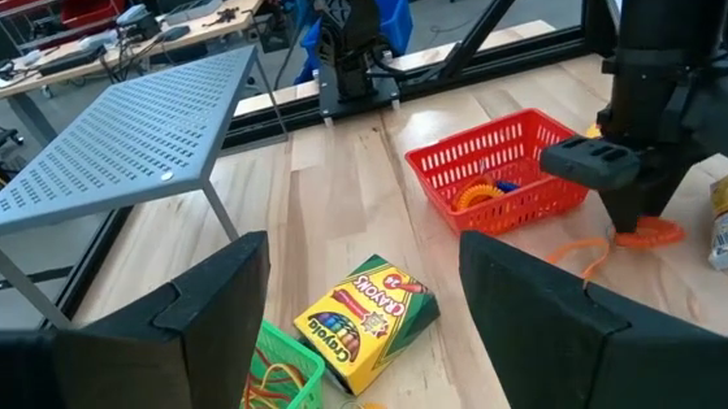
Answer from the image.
in my own camera frame should I move up or down so I'm pointing straight at the box at pixel (372, 313)
Answer:
Down
How far is the red tray at pixel (494, 149) from the end effector fingertips? A rough figure will do.
Answer:
Roughly 396 millimeters
Forward gap along the approach axis between gripper tips and the box at pixel (372, 313)? A rough figure will do.
Answer:
Roughly 182 millimeters
